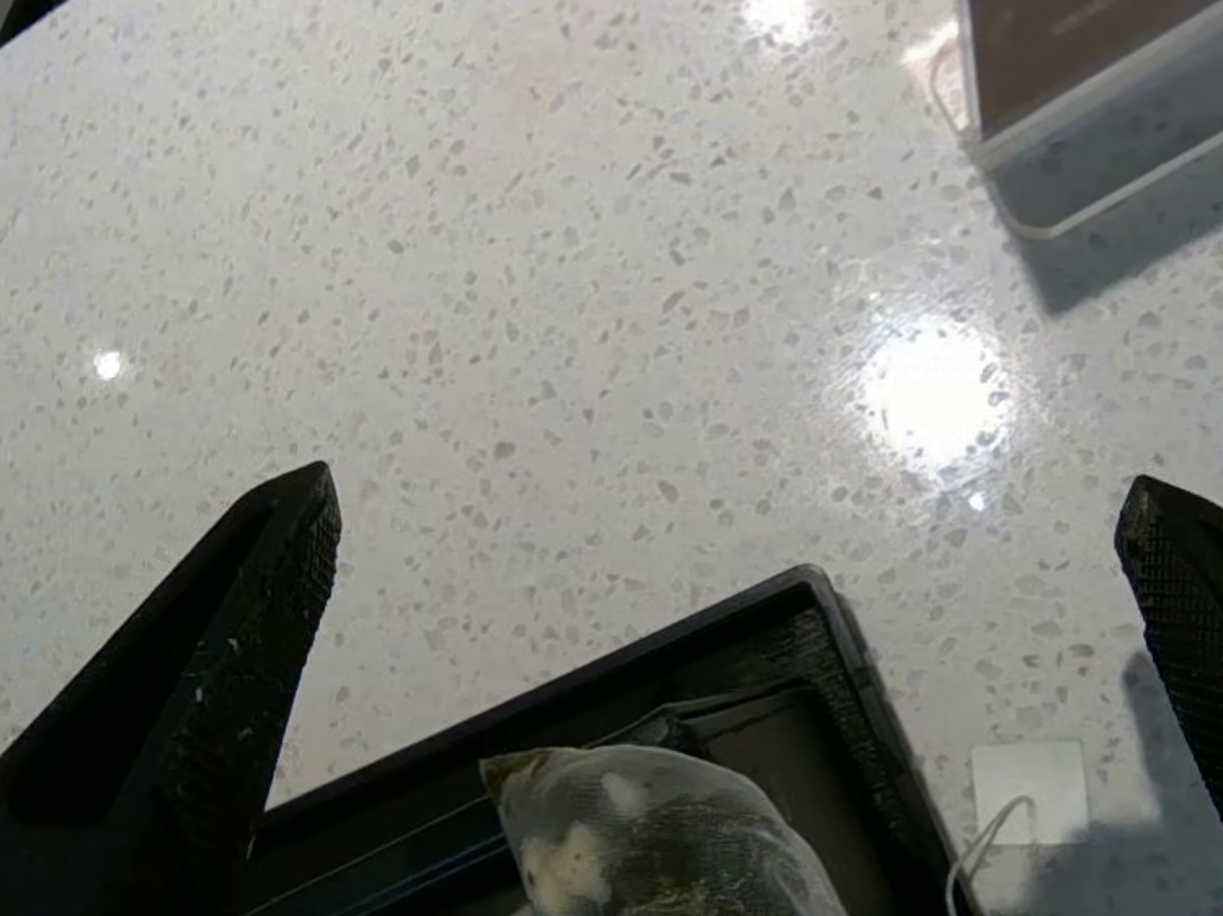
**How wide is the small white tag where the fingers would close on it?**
about 20 mm

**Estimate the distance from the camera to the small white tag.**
about 203 mm

